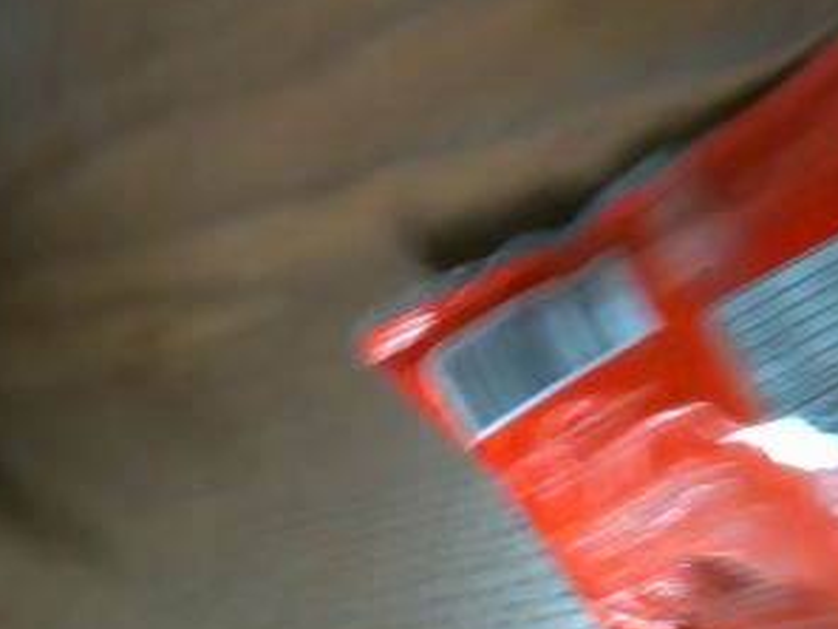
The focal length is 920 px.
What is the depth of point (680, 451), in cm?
16.7
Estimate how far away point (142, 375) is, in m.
0.244
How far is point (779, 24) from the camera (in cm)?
16.9
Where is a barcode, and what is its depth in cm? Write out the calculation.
Position in the image: (576, 321)
Edges: (448, 399), (636, 282)
Size in the image = sqrt((636 - 448)^2 + (399 - 282)^2) = 221 px
Actual size: about 4.3 cm
Depth = focal length * actual size / size in the image = 920 * 4.3 / 221 = 17.9 cm
